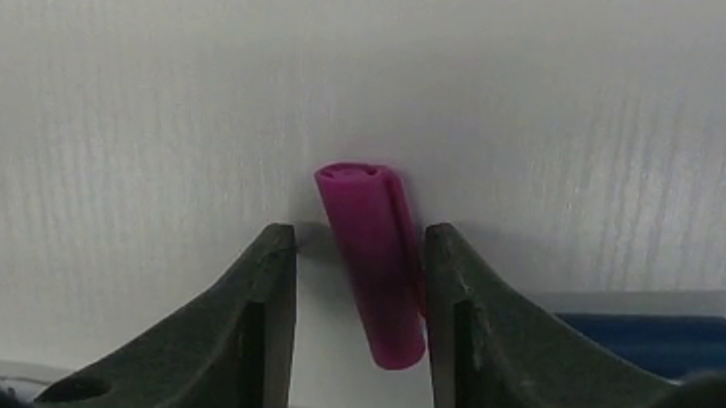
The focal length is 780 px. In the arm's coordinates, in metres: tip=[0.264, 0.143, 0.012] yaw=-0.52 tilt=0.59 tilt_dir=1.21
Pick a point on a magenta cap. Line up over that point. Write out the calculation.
Magenta cap: pixel (363, 196)
Going straight down, the gripper lands at: (358, 240)
Offset right in the picture ≈ 0.001 m
Offset up in the picture ≈ 0.012 m
Picture right, in the arm's axes = (cos(yaw), sin(yaw)) = (cos(-0.52), sin(-0.52)) = (0.868, -0.497)
Picture up, in the arm's axes = (-sin(yaw), cos(yaw)) = (0.497, 0.868)
Move = offset right × picture right + offset up × picture up = 0.001 × (0.868, -0.497) + 0.012 × (0.497, 0.868) = (0.007, 0.010) m
Goal = tip + move = (0.264, 0.143) + (0.007, 0.010) = (0.271, 0.153) m
Length of the move = √(0.007² + 0.010²) = 0.012 m
Lined up already (within 0.02 m)? 0.012 < 0.02, so yes
